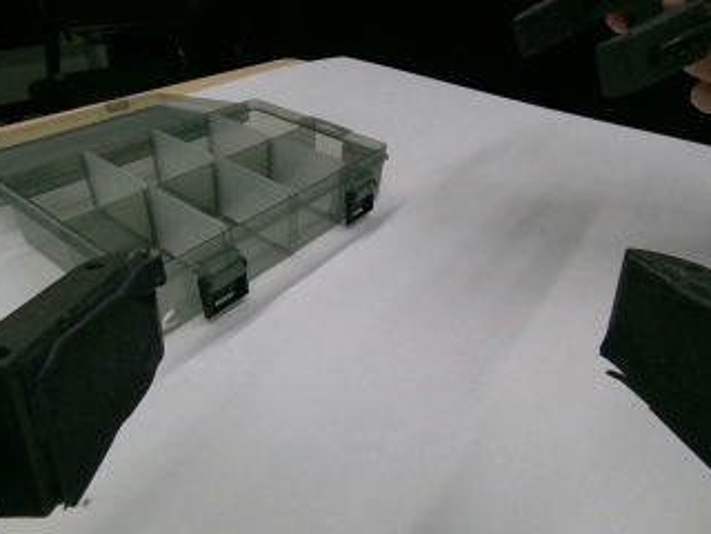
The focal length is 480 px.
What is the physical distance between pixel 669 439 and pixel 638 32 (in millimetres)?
171

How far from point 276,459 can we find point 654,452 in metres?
0.157

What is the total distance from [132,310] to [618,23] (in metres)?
0.299

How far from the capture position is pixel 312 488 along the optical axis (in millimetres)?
178

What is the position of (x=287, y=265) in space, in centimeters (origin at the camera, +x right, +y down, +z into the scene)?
(-4.0, -0.1, 28.4)

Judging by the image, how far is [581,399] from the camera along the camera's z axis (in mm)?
222

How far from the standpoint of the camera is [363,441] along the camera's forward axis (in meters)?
0.195

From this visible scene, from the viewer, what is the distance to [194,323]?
9.45 inches

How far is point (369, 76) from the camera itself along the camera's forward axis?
614 millimetres

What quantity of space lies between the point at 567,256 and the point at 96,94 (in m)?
1.073

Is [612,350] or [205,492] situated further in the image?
[205,492]

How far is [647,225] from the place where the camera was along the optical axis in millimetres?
360

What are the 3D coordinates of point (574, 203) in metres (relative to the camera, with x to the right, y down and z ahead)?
(0.172, -0.050, 0.378)

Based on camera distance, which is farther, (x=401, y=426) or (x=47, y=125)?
(x=47, y=125)

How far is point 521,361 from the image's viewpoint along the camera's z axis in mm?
238

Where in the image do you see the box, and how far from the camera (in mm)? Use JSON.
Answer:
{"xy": [181, 188], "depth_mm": 281}

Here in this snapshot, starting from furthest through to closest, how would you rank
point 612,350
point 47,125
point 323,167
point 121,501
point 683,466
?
point 47,125
point 323,167
point 683,466
point 121,501
point 612,350

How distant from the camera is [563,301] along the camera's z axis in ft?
0.914
